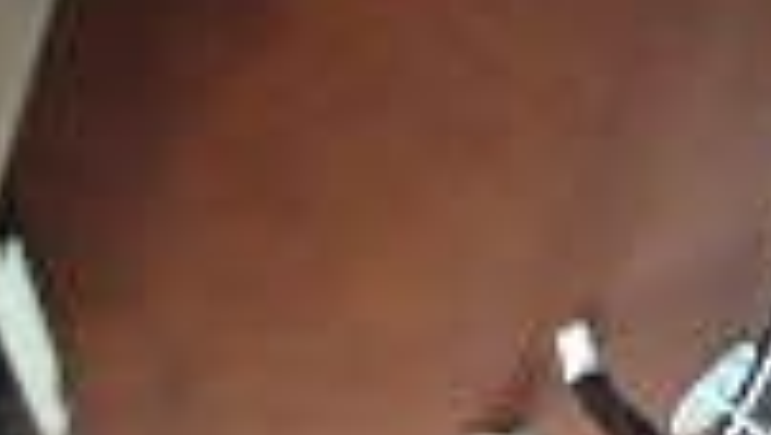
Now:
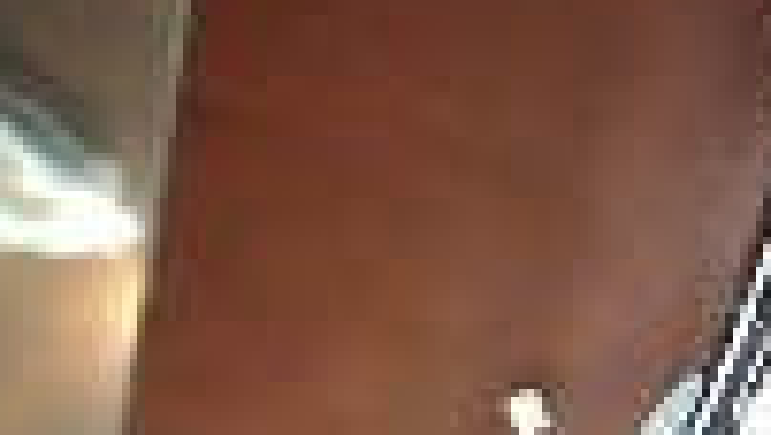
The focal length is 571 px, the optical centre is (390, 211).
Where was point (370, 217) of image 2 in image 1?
[416, 132]
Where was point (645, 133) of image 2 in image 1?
[703, 76]
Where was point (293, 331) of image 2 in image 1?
[338, 243]
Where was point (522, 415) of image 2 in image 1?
[570, 350]
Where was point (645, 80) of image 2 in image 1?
[703, 19]
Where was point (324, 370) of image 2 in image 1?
[367, 286]
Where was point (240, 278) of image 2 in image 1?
[287, 183]
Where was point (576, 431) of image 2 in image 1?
[624, 386]
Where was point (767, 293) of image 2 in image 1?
out of view
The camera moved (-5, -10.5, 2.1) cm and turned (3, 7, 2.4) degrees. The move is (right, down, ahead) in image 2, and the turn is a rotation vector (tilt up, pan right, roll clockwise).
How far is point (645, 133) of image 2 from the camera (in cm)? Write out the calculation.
In image 1: (703, 76)
Lens distortion: too large to triangulate
Depth by eye ~ 147.9 cm
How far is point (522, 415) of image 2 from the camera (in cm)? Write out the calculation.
In image 1: (570, 350)
Lens distortion: too large to triangulate
Depth by eye ~ 161.5 cm
